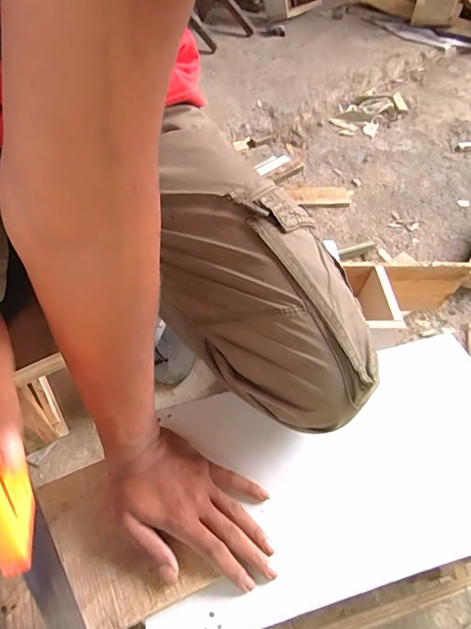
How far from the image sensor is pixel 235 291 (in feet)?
1.27

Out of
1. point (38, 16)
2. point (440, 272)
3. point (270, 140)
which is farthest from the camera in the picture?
point (270, 140)

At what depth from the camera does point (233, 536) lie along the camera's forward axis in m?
0.38

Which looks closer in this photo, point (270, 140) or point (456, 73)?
point (270, 140)

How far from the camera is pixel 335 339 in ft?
1.25

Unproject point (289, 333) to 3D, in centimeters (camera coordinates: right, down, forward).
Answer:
(4.6, 1.7, 37.7)

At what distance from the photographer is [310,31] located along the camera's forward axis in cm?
174.5

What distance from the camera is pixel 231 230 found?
1.294ft

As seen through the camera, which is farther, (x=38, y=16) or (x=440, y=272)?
(x=440, y=272)

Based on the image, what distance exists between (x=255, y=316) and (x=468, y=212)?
1.00 m

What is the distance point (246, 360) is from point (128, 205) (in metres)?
0.22

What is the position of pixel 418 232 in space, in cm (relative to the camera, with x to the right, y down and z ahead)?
(44.5, -19.9, 109.2)

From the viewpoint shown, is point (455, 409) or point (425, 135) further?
point (425, 135)

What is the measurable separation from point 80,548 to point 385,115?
1.43 meters

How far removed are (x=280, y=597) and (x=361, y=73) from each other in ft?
5.28

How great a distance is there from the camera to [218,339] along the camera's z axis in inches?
15.85

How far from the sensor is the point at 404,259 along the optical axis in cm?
101.2

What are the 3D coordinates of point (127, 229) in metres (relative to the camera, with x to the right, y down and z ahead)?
(-0.052, -0.040, 0.207)

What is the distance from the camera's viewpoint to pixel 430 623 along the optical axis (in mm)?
592

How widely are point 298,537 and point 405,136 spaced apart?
129.4 cm

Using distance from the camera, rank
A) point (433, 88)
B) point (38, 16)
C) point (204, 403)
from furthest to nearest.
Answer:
point (433, 88) > point (204, 403) > point (38, 16)

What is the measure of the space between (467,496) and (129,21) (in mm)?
492

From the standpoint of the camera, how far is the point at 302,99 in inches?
55.77
